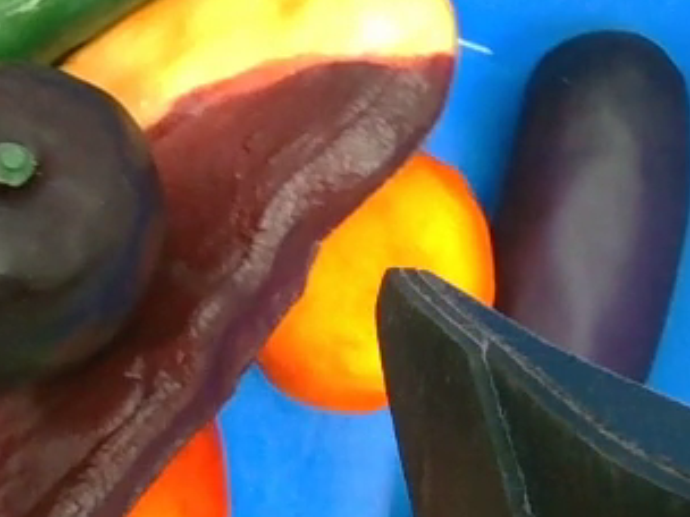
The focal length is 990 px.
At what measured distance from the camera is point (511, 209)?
279mm

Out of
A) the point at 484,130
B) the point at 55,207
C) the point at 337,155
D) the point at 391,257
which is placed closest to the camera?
the point at 55,207

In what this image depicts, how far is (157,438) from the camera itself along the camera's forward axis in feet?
0.659

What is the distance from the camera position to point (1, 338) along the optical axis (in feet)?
0.525

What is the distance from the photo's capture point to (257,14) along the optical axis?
21.3cm

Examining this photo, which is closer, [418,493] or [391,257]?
[418,493]

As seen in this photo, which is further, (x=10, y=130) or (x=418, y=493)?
(x=10, y=130)

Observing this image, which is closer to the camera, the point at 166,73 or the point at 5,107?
the point at 5,107

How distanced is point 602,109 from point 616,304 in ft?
0.167

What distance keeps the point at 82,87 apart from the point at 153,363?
6.0cm

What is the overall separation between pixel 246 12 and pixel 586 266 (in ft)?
0.373

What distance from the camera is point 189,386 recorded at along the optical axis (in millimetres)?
202

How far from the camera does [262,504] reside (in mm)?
295

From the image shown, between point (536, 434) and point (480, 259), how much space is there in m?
0.162

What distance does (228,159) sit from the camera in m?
0.209

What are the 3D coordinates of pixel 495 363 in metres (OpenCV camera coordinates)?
(0.015, 0.011, 0.110)

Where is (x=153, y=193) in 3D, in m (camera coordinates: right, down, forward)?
(-0.034, -0.011, 0.172)

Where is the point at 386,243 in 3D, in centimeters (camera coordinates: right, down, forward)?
(0.9, -0.4, 24.9)

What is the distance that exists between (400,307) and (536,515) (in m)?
0.047

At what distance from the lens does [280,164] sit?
207 mm

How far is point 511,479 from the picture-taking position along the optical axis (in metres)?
0.105

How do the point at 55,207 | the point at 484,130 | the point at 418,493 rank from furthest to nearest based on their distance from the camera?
the point at 484,130
the point at 55,207
the point at 418,493

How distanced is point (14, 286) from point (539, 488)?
0.304 ft
